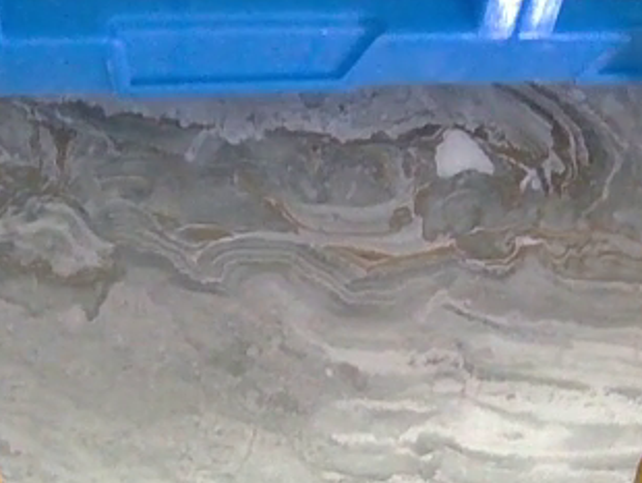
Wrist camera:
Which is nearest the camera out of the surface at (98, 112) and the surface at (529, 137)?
The surface at (98, 112)
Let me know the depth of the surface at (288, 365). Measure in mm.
~250mm
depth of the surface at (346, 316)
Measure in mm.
~258mm
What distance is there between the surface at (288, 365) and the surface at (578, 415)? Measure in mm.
~98mm
